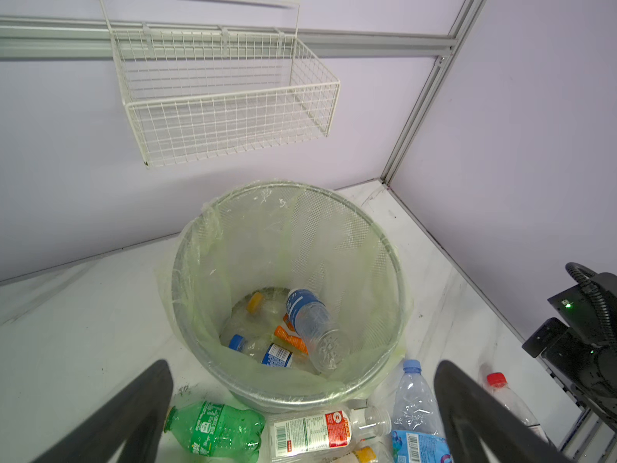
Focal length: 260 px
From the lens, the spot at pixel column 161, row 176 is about 52.0cm away.
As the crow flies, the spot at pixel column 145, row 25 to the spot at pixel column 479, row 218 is 80.1cm.
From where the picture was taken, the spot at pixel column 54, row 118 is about 37.1cm away.
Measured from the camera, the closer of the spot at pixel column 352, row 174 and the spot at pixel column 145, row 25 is the spot at pixel column 145, row 25.
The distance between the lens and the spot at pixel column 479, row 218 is 70.8cm.
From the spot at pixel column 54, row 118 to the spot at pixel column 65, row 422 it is 42.6cm.
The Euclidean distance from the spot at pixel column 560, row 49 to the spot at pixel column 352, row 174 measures 50.5cm.
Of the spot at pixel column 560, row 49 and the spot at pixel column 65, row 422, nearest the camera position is the spot at pixel column 65, row 422.
